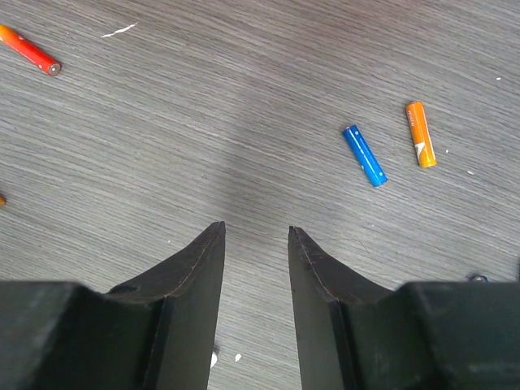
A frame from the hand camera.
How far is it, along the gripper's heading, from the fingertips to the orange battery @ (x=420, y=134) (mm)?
The orange battery @ (x=420, y=134) lies ahead of the gripper tips, along the gripper axis, by 80 millimeters.
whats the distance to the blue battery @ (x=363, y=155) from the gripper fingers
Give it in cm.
Right now, the blue battery @ (x=363, y=155) is 10.0 centimeters from the gripper tips.
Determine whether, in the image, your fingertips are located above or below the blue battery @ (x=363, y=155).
The fingertips appear below the blue battery @ (x=363, y=155) in the image.
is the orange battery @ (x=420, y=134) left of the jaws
nope
